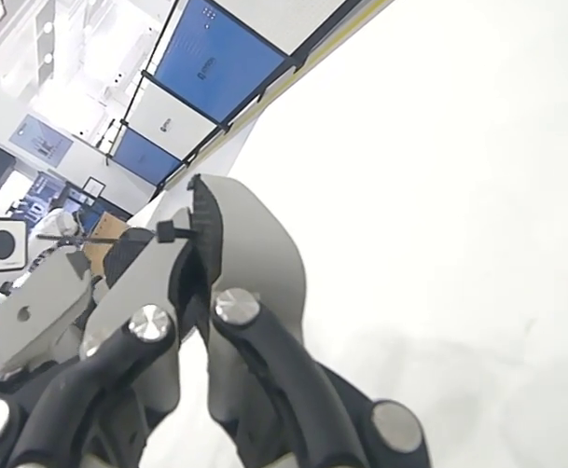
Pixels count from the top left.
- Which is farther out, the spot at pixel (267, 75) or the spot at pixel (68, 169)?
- Looks like the spot at pixel (68, 169).
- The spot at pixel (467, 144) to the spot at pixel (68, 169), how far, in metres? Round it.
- 5.3 m or so.
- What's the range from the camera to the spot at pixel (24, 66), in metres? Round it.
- That's 6.6 m.
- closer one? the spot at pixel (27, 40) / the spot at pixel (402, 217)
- The spot at pixel (402, 217), by the look of it.
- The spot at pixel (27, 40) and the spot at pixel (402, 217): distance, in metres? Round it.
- 8.6 m or so.
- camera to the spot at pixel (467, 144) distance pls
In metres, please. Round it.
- Its depth is about 0.3 m.
